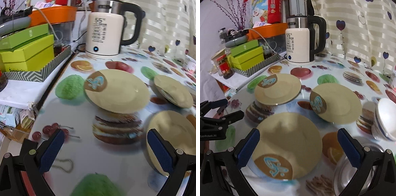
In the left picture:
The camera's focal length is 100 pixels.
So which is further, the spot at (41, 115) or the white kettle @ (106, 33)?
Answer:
The white kettle @ (106, 33), by depth.
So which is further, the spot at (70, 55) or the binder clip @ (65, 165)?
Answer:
The spot at (70, 55), by depth.
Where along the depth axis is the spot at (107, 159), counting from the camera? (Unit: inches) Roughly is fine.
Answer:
Close to 5 in.
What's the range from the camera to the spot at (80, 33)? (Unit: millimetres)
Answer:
It's roughly 514 mm from the lens.
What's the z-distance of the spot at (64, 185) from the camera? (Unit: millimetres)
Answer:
It's about 103 mm away.
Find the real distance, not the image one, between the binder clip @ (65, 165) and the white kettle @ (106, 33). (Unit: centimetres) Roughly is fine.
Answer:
My estimate is 37 cm.
